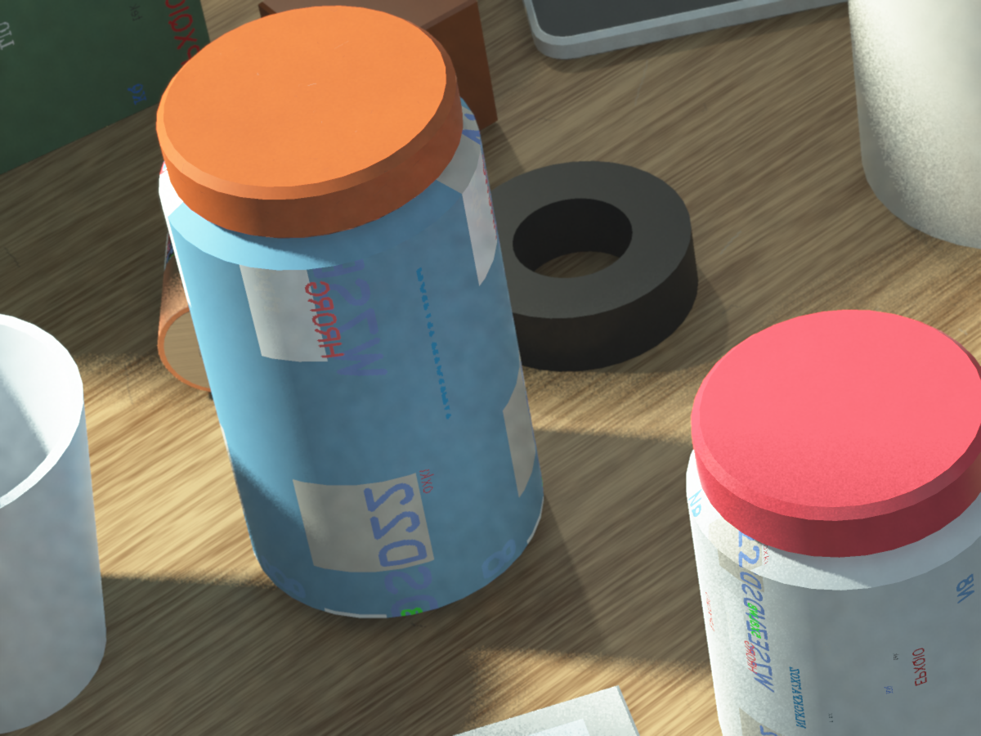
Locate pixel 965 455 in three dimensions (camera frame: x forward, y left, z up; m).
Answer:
(0.737, -0.099, -0.018)

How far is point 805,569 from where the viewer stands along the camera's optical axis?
743 millimetres

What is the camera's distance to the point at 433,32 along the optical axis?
0.967 meters

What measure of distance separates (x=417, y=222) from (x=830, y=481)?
0.114m

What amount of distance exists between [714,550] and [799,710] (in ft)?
0.142

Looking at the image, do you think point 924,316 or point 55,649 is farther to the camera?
point 924,316

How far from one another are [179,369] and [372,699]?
12.5 centimetres

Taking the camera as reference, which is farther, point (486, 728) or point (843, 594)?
point (486, 728)

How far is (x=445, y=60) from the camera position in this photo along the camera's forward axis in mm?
796

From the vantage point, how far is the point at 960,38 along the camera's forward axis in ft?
2.909

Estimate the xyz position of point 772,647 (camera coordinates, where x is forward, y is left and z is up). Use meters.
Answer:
(0.761, -0.061, -0.060)

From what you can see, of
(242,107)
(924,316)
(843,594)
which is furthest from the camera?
(924,316)

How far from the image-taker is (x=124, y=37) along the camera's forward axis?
1.009m

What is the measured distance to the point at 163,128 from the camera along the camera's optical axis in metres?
0.792

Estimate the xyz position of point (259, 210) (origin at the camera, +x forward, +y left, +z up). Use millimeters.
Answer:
(774, 51, 35)

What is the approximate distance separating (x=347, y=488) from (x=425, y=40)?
0.352 ft

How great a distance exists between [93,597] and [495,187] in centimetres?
19.3

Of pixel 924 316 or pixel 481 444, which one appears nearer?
pixel 481 444

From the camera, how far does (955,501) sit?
0.738 m

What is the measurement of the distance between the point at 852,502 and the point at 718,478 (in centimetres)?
3.0

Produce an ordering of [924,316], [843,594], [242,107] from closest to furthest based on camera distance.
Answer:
[843,594]
[242,107]
[924,316]

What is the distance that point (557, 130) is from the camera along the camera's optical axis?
0.994 meters

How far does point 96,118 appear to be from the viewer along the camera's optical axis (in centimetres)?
102.0
